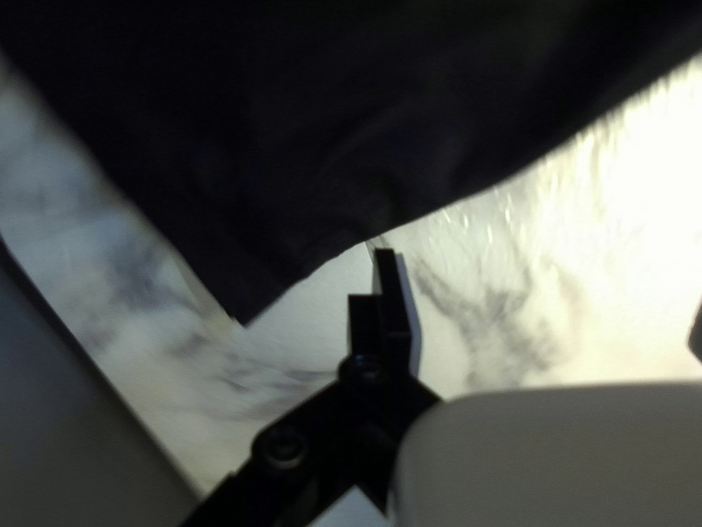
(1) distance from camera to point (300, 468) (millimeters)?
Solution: Estimated at 89 mm.
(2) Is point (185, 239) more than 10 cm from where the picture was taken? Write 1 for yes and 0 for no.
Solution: 1
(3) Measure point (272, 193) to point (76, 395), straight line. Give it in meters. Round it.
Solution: Close to 0.17 m.
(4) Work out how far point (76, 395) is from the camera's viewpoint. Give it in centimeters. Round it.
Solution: Estimated at 27 cm.
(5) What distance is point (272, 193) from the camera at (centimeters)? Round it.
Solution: Looks like 20 cm.
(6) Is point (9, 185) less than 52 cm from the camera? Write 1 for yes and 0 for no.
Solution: 1
